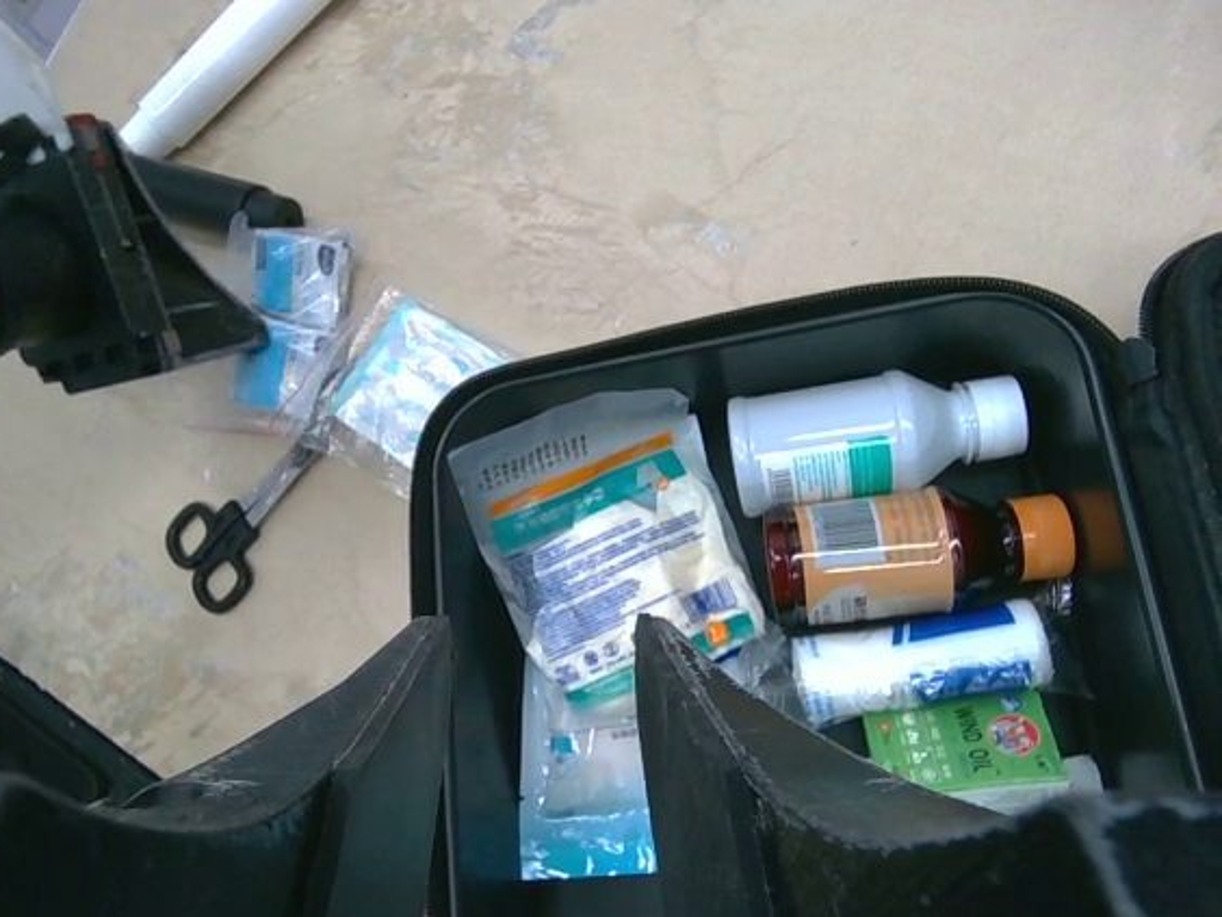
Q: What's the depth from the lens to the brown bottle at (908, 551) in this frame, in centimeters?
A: Its depth is about 28.3 centimeters.
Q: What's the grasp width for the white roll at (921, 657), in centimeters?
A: 2.8 centimeters
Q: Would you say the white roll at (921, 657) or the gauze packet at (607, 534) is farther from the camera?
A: The gauze packet, it's more distant.
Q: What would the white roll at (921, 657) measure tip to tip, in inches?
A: That's around 3.2 inches.
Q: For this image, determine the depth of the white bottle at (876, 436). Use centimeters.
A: The camera is 29.4 centimeters from the white bottle at (876, 436).
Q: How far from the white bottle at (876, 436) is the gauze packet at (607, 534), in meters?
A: roughly 0.104 meters
